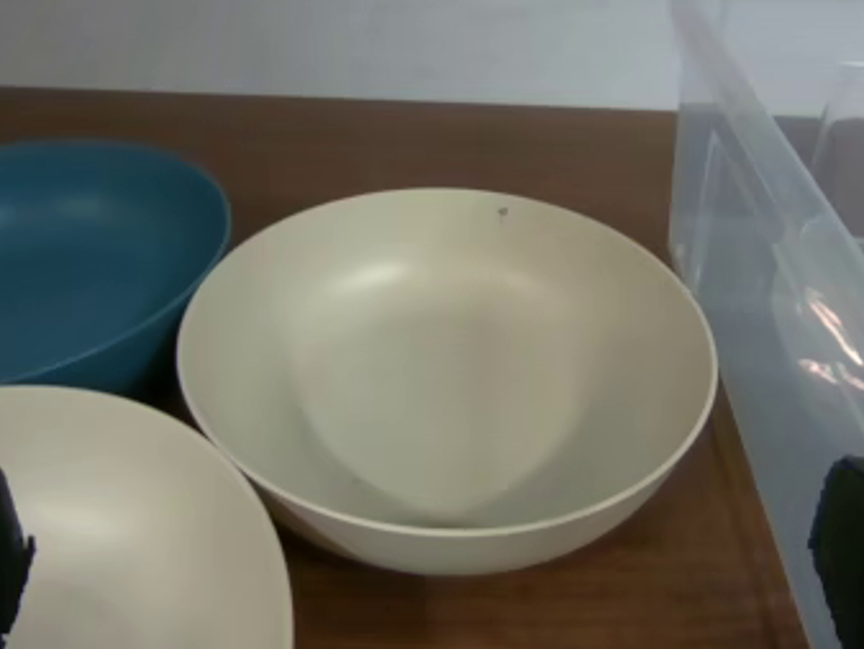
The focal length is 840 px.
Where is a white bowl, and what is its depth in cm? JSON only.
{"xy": [444, 352], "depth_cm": 37.2}
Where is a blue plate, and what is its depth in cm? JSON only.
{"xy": [6, 265], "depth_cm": 42.6}
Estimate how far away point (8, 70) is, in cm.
63.9
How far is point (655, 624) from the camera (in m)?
0.264
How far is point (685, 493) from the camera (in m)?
0.309
